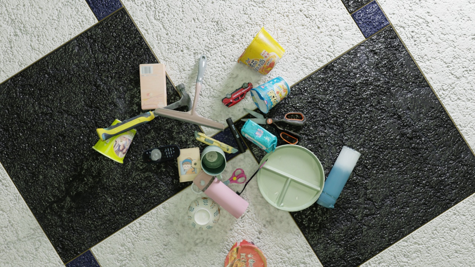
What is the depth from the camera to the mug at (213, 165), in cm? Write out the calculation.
Opposite edges: (218, 146), (218, 179)
Actual span across the line of sight ~ 10.9 cm
Apparent span = 179 - 146 = 33 px
Focal length ~ 340 px
Depth = focal length * actual span / apparent span = 340 * 10.9 / 33 = 112.3 cm
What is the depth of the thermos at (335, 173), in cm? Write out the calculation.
Opposite edges: (352, 149), (323, 206)
Actual span across the line of sight ~ 22.0 cm
Apparent span = sqrt((352 - 323)**2 + (206 - 149)**2) = 64 px
Depth = focal length * actual span / apparent span = 340 * 22.0 / 64 = 116.9 cm
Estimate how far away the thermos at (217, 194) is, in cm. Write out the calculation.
Opposite edges: (197, 174), (244, 212)
Actual span across the line of sight ~ 20.4 cm
Apparent span = sqrt((244 - 197)**2 + (212 - 174)**2) = 60 px
Depth = focal length * actual span / apparent span = 340 * 20.4 / 60 = 115.6 cm
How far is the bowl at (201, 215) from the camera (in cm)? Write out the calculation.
Opposite edges: (203, 197), (203, 230)
Actual span across the line of sight ~ 11.3 cm
Apparent span = 230 - 197 = 33 px
Depth = focal length * actual span / apparent span = 340 * 11.3 / 33 = 116.4 cm
